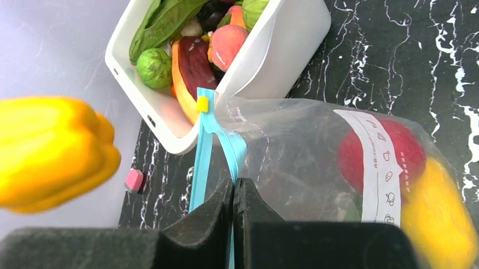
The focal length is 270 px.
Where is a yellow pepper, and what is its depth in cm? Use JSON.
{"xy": [54, 157], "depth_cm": 16.0}
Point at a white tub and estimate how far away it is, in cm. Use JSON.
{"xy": [287, 34], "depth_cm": 35.2}
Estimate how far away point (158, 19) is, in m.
0.480
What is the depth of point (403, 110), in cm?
33.2
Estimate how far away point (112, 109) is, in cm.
70.5
